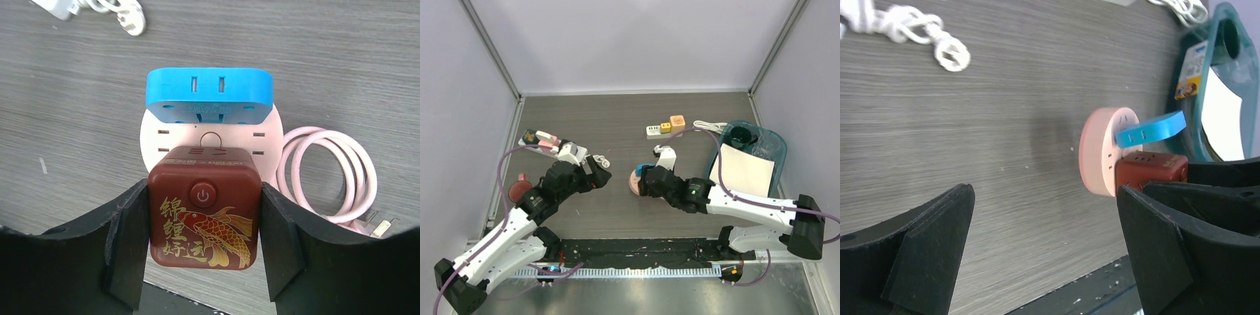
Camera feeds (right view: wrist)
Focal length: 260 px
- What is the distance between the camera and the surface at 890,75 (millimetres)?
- I'd say 246 millimetres.
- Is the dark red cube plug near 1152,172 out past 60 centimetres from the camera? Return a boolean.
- false
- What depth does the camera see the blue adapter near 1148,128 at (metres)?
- That's 0.225 metres.
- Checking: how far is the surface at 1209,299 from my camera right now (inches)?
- It's 2.7 inches away.
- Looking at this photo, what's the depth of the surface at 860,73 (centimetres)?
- About 23.2 centimetres.
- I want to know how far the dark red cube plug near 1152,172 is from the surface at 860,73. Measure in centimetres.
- Roughly 28.3 centimetres in a straight line.
